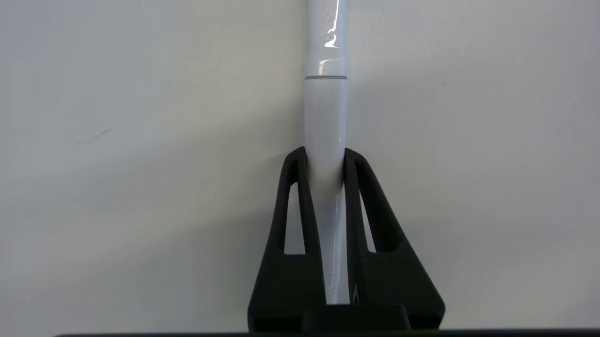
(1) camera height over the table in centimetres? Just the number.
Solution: 13.1
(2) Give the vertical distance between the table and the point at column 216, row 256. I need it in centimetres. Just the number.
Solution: 0.0
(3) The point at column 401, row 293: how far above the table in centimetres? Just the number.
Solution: 6.9
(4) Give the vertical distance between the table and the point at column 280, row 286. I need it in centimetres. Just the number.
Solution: 6.7
